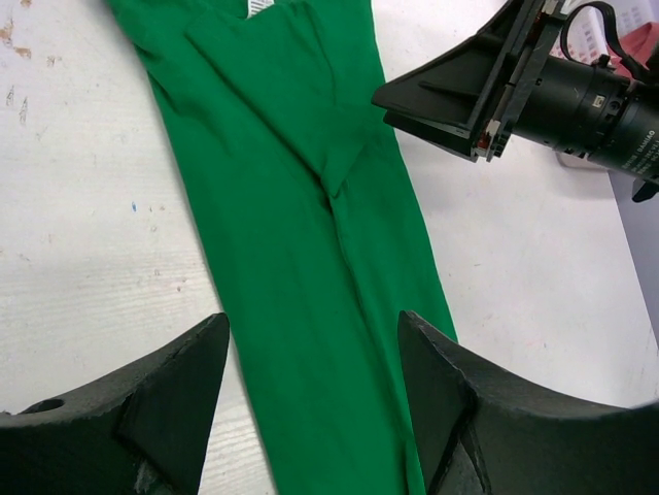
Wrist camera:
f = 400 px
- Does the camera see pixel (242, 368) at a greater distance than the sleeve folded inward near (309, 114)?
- no
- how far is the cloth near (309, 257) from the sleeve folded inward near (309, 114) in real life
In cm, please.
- 12.7 cm
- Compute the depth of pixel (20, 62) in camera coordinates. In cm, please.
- 25.4 cm
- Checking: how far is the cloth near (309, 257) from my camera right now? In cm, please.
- 32.8 cm
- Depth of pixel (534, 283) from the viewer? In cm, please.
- 49.9 cm
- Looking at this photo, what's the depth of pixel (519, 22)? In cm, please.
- 24.9 cm
